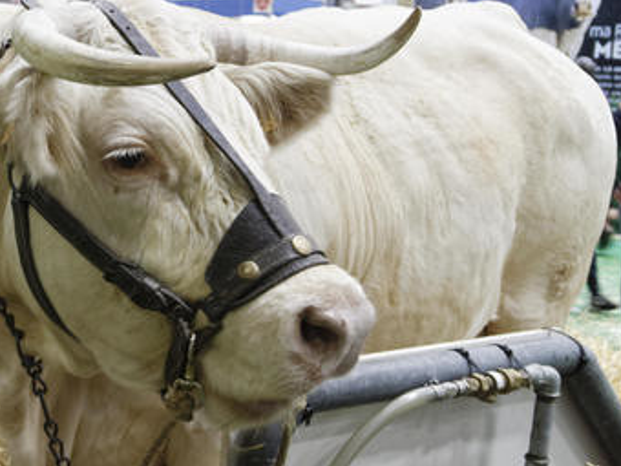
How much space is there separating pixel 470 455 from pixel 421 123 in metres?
1.20

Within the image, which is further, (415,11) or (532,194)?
(532,194)

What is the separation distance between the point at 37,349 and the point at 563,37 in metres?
7.99

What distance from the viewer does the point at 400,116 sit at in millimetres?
2808

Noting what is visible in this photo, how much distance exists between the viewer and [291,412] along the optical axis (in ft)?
4.95

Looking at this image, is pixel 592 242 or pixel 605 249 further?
pixel 605 249

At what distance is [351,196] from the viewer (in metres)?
2.42

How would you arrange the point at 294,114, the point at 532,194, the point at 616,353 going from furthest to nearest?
1. the point at 616,353
2. the point at 532,194
3. the point at 294,114

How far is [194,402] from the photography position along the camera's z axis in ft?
5.27

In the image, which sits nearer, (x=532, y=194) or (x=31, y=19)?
(x=31, y=19)

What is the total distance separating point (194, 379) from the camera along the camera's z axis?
159cm

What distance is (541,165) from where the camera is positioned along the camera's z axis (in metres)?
3.21

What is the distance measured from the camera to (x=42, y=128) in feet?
5.41

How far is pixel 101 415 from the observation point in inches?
85.8

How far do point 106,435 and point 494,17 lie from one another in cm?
213

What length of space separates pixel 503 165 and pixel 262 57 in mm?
1162

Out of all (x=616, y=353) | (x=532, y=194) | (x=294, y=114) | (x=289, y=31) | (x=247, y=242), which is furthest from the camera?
(x=616, y=353)

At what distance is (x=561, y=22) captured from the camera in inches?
363

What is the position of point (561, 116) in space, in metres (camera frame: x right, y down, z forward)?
(0.78, -0.37, 3.29)

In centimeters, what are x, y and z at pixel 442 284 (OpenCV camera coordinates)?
(35, 14, 276)

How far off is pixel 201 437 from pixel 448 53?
62.0 inches

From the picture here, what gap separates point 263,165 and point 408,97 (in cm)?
119

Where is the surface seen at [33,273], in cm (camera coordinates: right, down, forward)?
(-49, 7, 172)
